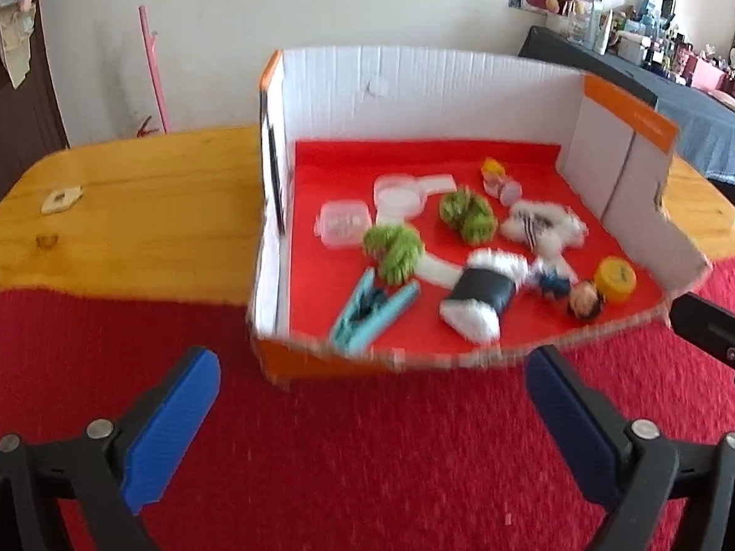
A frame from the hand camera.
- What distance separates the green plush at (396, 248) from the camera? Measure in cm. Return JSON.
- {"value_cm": 22.0}
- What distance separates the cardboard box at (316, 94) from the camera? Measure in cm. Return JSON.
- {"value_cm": 28.6}
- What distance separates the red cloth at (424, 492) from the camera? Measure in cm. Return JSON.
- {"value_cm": 13.9}
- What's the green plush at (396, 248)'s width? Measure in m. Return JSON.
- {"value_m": 0.029}
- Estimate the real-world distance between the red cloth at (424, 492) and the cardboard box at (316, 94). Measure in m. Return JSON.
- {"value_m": 0.277}
